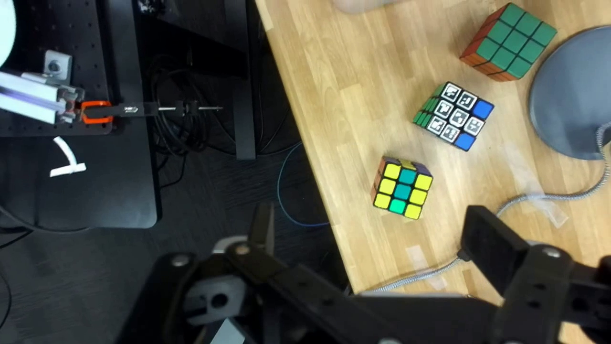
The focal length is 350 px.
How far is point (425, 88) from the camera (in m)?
0.42
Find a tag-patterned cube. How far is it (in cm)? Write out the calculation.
Pixel: (452, 115)
Edge pixels: (440, 137), (466, 90)
Span in the image = √((466 − 440)² + (137 − 90)²) = 54 px
Physical span ≈ 5.4 cm
Distance from the camera = focal length × physical span ÷ span in the image = 350 × 5.4 ÷ 54 = 35.0 cm
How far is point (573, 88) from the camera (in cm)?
39.9
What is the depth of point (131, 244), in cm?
137.2
